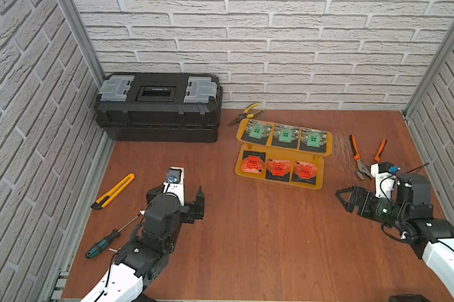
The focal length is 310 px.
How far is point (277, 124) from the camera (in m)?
0.99
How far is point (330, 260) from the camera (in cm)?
86.5
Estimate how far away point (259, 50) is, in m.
1.06
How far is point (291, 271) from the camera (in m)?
0.85
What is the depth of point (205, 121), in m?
1.02
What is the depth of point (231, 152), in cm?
109.7
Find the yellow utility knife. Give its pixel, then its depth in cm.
(121, 186), 99.7 cm
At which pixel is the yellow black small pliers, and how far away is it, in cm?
(248, 112), 121.9 cm
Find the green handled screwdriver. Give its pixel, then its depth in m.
(104, 242), 0.869 m
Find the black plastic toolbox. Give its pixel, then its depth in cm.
(168, 107), 100.9 cm
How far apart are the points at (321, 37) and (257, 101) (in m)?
0.35
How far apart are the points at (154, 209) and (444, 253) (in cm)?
53.2
